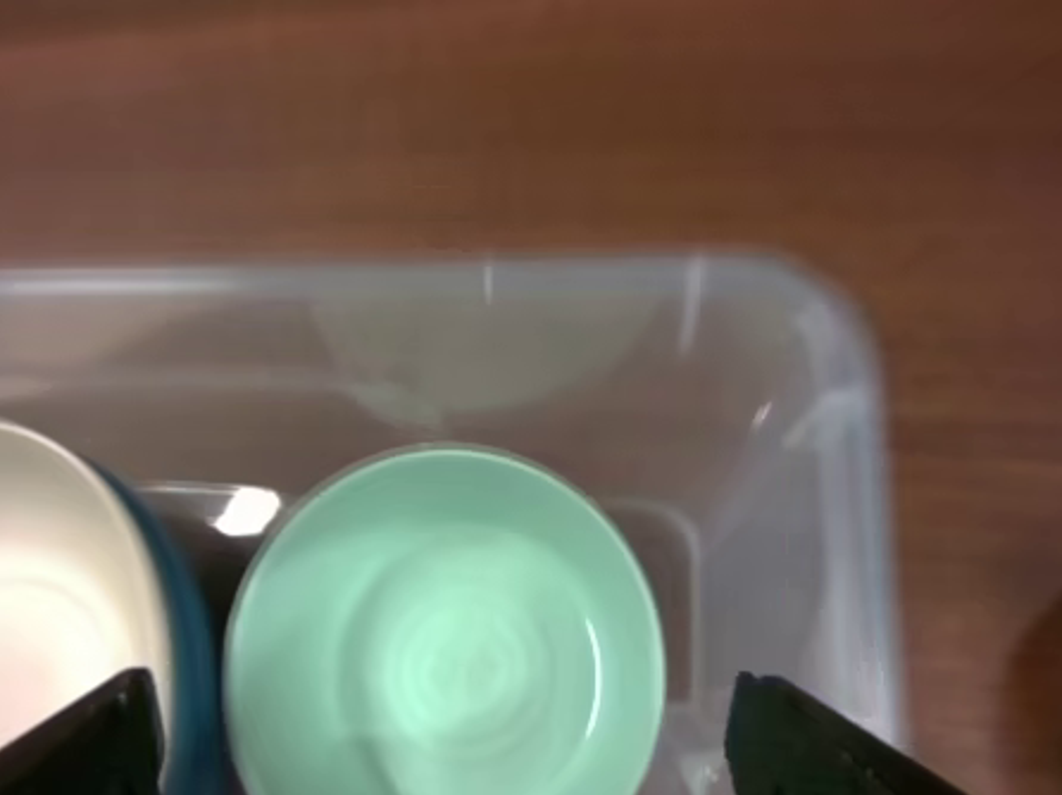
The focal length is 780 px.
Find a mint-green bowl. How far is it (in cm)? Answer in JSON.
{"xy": [441, 648], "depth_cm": 24.8}
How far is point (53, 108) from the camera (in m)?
0.41
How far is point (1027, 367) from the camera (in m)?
0.27
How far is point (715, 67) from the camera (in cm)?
34.3
